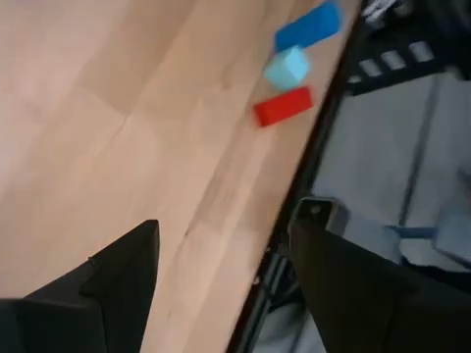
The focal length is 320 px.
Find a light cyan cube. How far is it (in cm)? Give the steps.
Location: (287, 69)
Endpoints: (273, 84), (304, 53)
Span in pixels = sqrt((304 - 273)^2 + (84 - 53)^2) = 44 px
Real span: about 4.6 cm
Distance = focal length * real span / span in pixels = 320 * 4.6 / 44 = 33.5 cm
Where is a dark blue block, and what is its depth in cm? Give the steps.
Location: (316, 25)
Endpoints: (300, 18), (315, 42)
Span in pixels = sqrt((315 - 300)^2 + (42 - 18)^2) = 28 px
Real span: about 2.9 cm
Distance = focal length * real span / span in pixels = 320 * 2.9 / 28 = 33.1 cm
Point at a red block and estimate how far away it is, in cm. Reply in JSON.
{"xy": [287, 104], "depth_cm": 35.0}
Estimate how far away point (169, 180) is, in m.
0.290
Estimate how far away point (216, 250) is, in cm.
31.5
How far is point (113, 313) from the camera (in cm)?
6.9
